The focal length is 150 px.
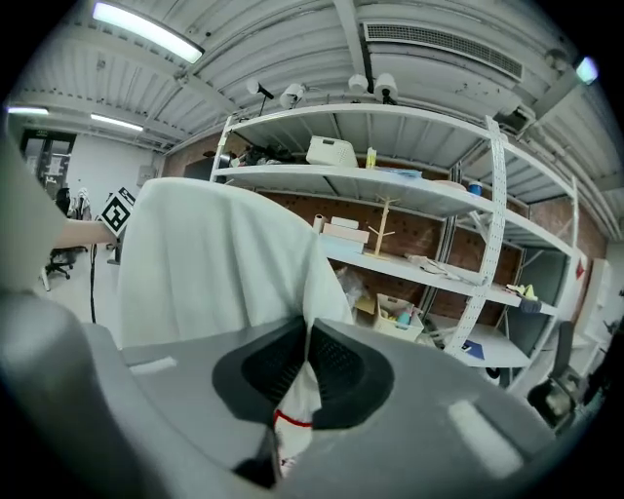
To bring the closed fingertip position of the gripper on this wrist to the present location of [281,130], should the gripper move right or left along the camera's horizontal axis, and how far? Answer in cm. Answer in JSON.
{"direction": "left", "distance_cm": 21.0}

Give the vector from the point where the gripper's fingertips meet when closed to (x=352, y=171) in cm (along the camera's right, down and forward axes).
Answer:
(22.6, -42.4, 55.3)

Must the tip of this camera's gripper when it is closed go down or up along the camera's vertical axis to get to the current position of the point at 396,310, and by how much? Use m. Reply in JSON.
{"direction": "down", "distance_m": 0.399}

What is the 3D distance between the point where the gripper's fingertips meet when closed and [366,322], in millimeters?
888

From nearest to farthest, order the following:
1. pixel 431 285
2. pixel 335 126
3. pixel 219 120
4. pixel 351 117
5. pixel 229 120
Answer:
1. pixel 431 285
2. pixel 351 117
3. pixel 335 126
4. pixel 229 120
5. pixel 219 120

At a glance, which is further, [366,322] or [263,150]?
[263,150]

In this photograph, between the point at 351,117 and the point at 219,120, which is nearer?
the point at 351,117

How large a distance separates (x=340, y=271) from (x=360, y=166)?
38.99 inches

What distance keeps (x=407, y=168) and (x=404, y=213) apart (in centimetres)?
40.8

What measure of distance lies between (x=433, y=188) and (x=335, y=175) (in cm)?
47.3

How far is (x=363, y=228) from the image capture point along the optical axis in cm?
126.1

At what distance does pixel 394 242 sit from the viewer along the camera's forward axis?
1170mm

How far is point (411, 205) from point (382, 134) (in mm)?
533

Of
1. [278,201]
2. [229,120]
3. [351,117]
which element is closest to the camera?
[351,117]

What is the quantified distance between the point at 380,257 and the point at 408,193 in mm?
384

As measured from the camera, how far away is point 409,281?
3.665 feet

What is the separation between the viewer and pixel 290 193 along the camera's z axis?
4.874 ft

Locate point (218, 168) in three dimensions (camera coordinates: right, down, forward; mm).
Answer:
(-837, -737, 1163)

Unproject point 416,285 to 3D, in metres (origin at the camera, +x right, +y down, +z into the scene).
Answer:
(0.951, 0.339, 1.091)

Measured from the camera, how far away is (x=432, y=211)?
2.822ft

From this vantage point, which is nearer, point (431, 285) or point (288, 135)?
point (431, 285)

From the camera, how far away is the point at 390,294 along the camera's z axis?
118.5cm

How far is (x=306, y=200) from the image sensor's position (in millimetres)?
1443

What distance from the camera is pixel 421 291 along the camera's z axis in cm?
107.4

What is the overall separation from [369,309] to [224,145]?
1669mm

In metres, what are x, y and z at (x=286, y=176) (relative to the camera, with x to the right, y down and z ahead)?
(-0.145, -0.461, 0.916)

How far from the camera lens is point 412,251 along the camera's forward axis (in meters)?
1.113
